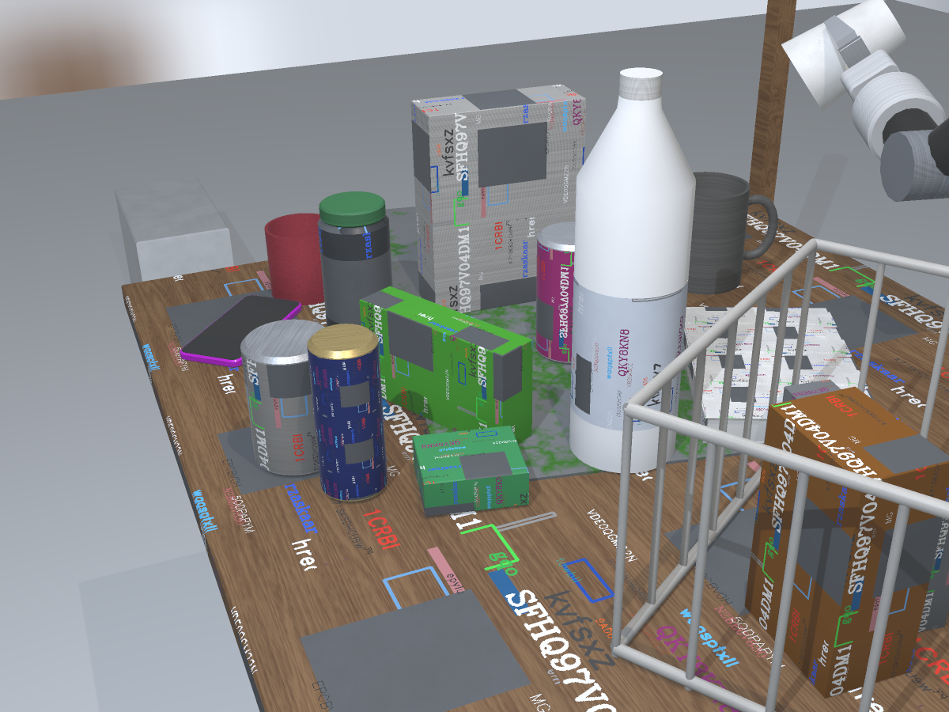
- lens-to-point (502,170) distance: 111.1 centimetres
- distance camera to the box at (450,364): 93.4 centimetres
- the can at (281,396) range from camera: 87.2 centimetres
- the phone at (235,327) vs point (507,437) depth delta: 23.9 centimetres
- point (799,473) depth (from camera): 58.6 centimetres
